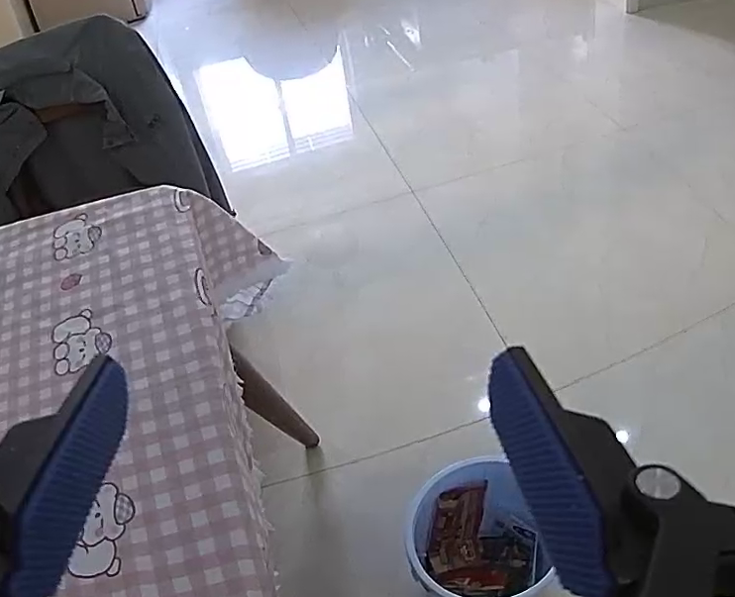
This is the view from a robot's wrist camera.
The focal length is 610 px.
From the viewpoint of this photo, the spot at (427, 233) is 1680 mm away.
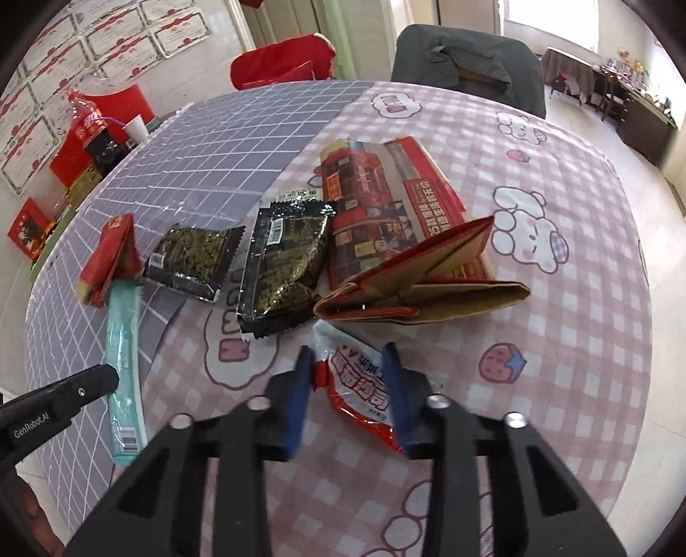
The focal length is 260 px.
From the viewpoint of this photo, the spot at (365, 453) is 106 mm away.
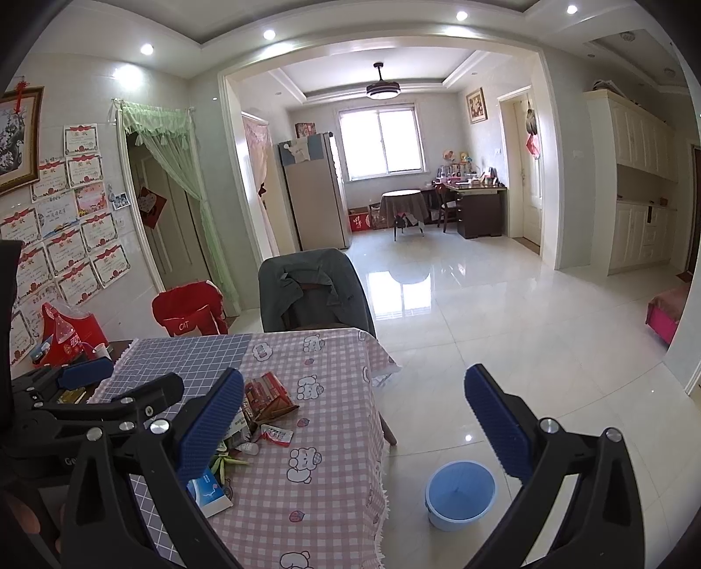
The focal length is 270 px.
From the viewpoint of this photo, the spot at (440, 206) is 4185 mm away.
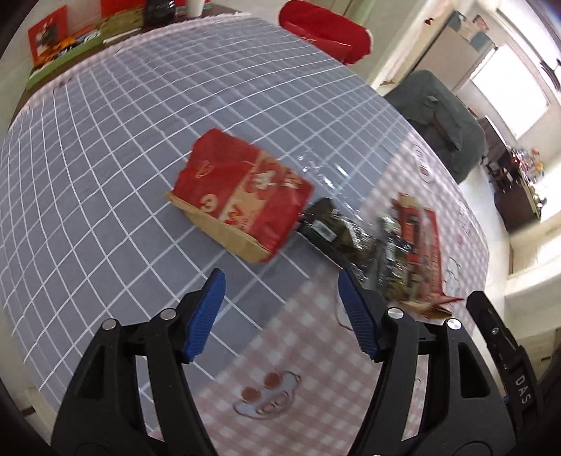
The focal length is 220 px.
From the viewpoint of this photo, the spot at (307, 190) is 182 mm away.
